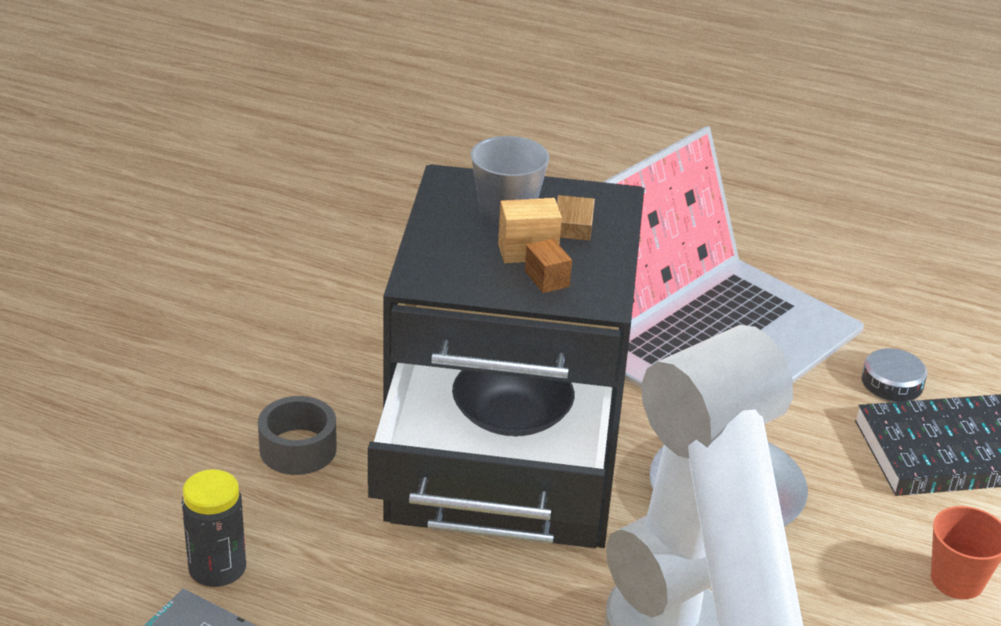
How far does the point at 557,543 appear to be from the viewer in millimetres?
1861

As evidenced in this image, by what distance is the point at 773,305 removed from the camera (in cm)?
227.6

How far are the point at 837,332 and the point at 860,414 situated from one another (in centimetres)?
19.1

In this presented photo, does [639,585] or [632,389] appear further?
[632,389]

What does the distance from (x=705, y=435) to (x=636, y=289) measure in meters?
0.750

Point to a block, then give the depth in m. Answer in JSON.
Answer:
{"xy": [526, 226], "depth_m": 1.732}

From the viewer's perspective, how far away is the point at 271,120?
8.793ft

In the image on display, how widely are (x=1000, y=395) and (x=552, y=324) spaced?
2.479 ft

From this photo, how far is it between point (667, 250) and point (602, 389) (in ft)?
1.555

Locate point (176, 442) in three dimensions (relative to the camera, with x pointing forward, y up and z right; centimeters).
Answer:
(199.2, -16.6, -41.5)

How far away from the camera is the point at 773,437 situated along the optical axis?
2.055 metres

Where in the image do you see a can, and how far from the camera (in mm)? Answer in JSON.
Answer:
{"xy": [894, 375], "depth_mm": 2117}

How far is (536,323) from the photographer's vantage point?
66.26 inches

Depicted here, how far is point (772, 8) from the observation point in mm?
3143

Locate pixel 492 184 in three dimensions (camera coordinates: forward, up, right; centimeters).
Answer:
(178.0, 14.7, -0.9)

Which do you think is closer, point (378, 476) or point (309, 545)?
point (378, 476)

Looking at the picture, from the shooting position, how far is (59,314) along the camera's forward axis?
2201 millimetres

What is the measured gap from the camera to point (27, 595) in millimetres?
1768

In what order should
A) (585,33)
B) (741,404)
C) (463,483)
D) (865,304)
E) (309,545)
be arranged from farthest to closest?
(585,33) → (865,304) → (309,545) → (463,483) → (741,404)
